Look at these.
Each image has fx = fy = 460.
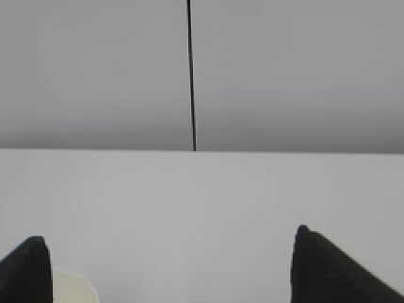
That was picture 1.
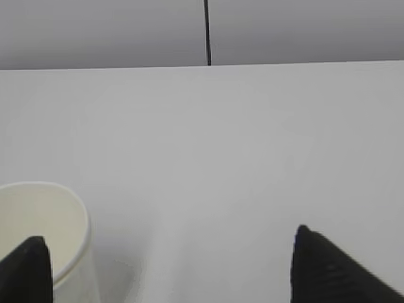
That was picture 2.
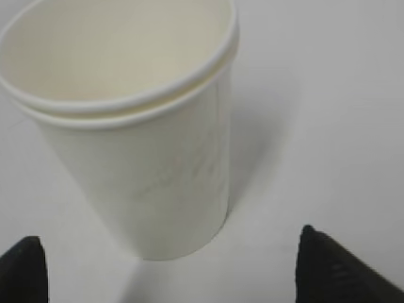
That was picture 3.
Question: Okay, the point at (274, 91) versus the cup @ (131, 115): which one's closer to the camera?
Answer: cup @ (131, 115)

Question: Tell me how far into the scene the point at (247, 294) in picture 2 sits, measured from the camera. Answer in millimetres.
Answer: 278

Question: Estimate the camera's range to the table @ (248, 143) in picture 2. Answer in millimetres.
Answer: 396

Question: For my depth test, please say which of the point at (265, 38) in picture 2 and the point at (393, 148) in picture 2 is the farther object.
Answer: point at (265, 38) in picture 2

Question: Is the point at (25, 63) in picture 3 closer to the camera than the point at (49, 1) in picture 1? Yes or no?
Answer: yes

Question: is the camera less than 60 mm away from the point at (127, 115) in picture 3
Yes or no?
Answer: no

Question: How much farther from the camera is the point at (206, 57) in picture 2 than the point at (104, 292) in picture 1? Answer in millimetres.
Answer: 149

